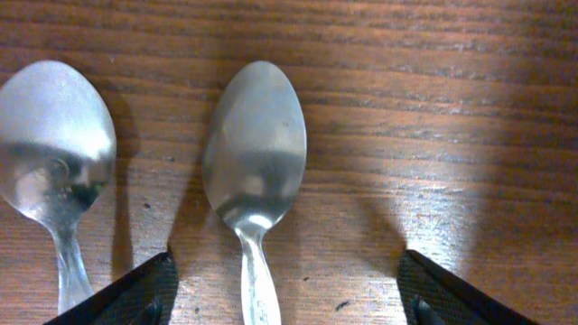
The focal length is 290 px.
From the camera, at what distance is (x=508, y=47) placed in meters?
0.079

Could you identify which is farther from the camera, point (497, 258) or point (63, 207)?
point (497, 258)

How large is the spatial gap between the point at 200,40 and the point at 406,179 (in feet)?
0.234

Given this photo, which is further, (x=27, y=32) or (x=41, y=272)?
(x=41, y=272)

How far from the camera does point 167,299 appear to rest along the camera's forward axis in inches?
3.51

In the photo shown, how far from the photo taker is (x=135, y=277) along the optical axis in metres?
0.074

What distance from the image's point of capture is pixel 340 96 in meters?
0.082

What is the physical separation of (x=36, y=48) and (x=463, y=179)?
12.7 cm

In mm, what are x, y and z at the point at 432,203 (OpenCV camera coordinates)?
(44, 13, 91)

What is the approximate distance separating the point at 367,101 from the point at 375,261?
0.171ft

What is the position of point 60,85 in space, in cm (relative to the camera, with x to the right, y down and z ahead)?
(-6.1, -2.1, 7.6)

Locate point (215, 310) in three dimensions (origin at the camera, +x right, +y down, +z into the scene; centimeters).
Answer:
(-2.6, 5.1, 10.2)

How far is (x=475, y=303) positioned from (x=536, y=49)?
69 millimetres

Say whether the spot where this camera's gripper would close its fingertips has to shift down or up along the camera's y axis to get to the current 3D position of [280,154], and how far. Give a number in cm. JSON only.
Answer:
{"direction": "up", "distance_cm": 3.6}

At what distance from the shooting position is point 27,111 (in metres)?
0.073

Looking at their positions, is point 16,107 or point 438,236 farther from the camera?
point 438,236

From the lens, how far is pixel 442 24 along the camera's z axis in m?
0.077

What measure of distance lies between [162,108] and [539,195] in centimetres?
11.7

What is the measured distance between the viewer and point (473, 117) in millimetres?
84

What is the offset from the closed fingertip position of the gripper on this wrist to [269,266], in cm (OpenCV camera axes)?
(-0.6, 0.1, 0.2)

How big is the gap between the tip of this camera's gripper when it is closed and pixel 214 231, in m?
0.026

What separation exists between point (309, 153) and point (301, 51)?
0.093ft

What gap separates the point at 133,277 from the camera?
0.074 m

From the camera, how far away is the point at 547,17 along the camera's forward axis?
77 mm

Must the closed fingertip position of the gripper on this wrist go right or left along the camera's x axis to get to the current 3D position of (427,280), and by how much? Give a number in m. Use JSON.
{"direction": "right", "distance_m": 0.037}
